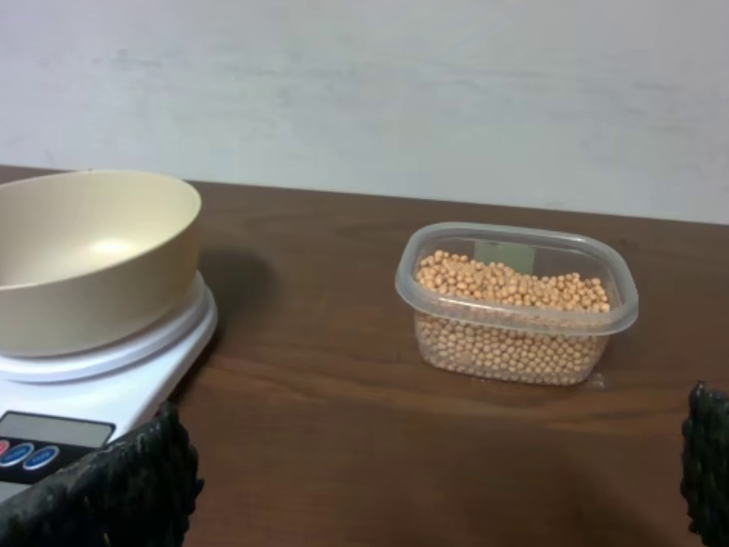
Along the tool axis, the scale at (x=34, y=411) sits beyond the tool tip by 15 centimetres.
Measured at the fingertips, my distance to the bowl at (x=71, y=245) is 39 centimetres.
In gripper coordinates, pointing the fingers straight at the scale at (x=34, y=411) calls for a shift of 22 centimetres left and 12 centimetres down.
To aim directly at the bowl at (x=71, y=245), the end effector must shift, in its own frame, down.
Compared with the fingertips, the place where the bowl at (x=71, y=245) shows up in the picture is higher.
